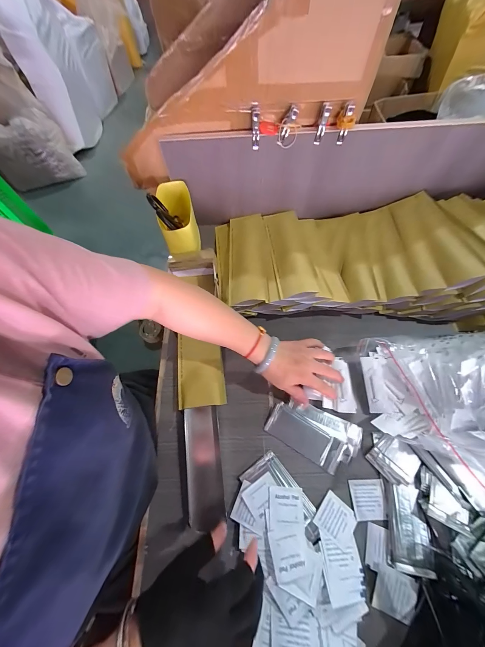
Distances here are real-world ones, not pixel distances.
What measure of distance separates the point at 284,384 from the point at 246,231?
0.384 metres

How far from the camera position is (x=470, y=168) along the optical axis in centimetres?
50.5

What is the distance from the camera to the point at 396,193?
548 millimetres

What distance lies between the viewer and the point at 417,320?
48.3 cm

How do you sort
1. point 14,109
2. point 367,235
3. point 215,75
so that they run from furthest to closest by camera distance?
point 14,109, point 367,235, point 215,75

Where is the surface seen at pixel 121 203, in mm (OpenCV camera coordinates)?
(-1099, -1092, 2187)

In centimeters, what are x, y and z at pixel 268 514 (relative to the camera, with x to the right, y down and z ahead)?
(3.7, 27.2, 34.3)

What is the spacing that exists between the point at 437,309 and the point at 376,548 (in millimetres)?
403

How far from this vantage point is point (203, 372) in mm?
436

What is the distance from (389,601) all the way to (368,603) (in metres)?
0.030

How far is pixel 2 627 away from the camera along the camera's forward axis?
0.484 feet

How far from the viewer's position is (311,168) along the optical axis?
1.619ft

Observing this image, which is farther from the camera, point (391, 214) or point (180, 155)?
point (391, 214)

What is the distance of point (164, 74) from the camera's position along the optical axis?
651 millimetres

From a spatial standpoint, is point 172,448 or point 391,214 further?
point 391,214

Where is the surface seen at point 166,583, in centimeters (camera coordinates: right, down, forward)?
(-8.1, 27.7, 25.6)

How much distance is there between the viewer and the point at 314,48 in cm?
38.8

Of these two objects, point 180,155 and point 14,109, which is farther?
point 14,109

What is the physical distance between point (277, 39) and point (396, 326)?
0.536 metres

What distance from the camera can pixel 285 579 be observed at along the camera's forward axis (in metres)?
0.303

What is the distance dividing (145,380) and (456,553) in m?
0.552

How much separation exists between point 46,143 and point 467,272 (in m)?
2.399

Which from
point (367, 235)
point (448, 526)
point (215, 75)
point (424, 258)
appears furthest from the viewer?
point (367, 235)
